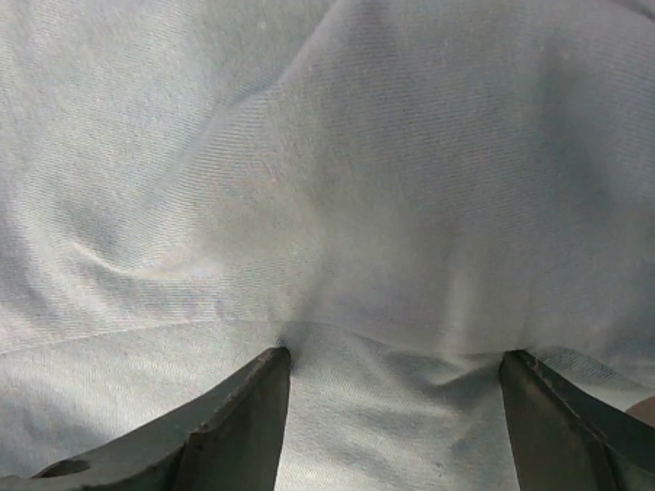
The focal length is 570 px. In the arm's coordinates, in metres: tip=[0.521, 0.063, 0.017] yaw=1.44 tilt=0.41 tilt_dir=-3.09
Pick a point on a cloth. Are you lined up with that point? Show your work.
Cloth: at (403, 164)
Going straight down, the gripper lands at: (394, 360)
Offset right in the picture ≈ 0.003 m
Offset up in the picture ≈ 0.053 m
Picture right, in the arm's axes = (cos(yaw), sin(yaw)) = (cos(1.44), sin(1.44)) = (0.130, 0.991)
Picture up, in the arm's axes = (-sin(yaw), cos(yaw)) = (-0.991, 0.130)
Move = offset right * picture right + offset up * picture up = 0.003 * (0.130, 0.991) + 0.053 * (-0.991, 0.130) = (-0.052, 0.010) m
Goal = tip + move = (0.521, 0.063) + (-0.052, 0.010) = (0.469, 0.073) m
Distance to move = sqrt((-0.052)^2 + 0.010^2) = 0.053 m
Lined up (within 0.02 m)? 0.053 >= 0.02, so no
